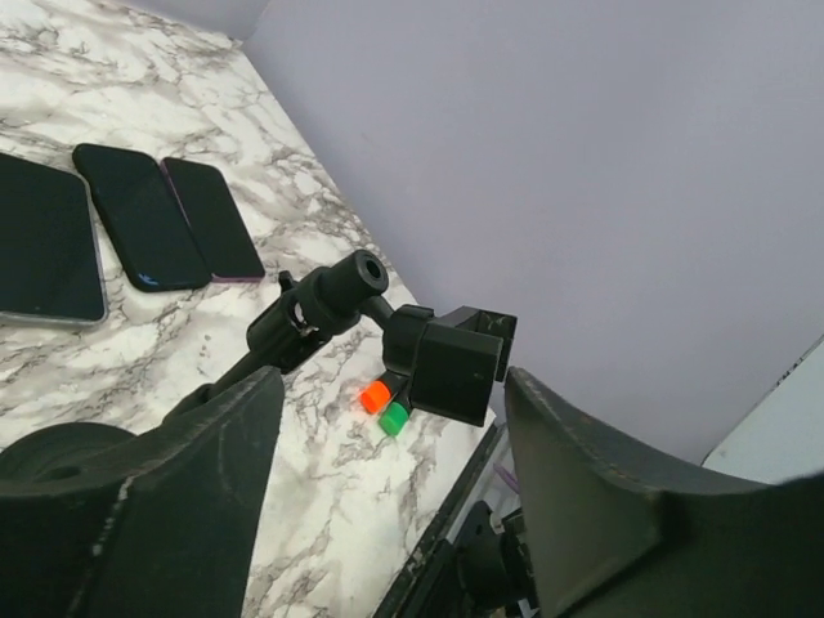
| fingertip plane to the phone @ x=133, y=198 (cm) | 28.5 |
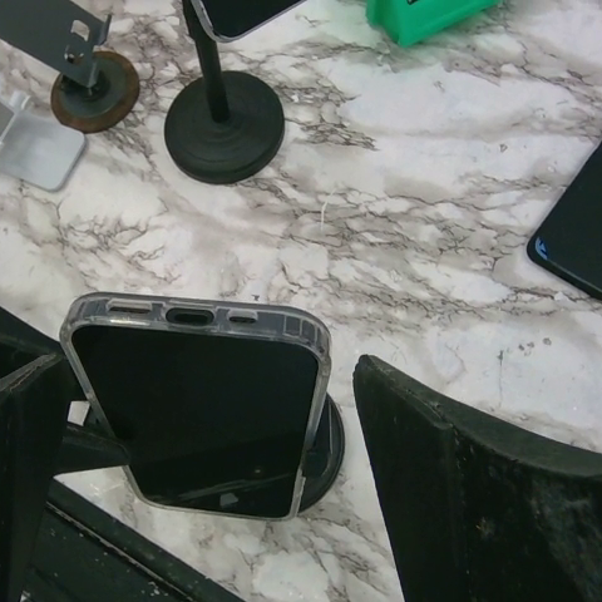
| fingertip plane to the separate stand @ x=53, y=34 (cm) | 36.1 |
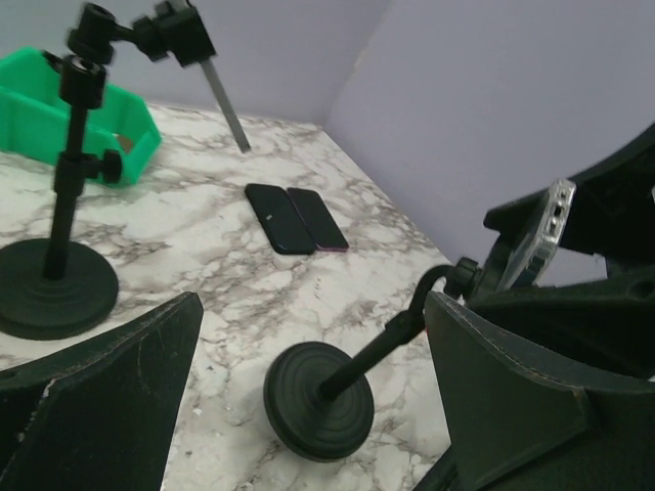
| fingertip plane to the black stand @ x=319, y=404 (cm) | 5.0 |
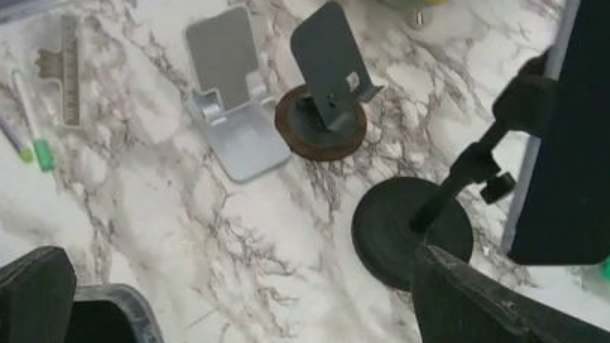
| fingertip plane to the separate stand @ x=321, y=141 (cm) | 32.7 |
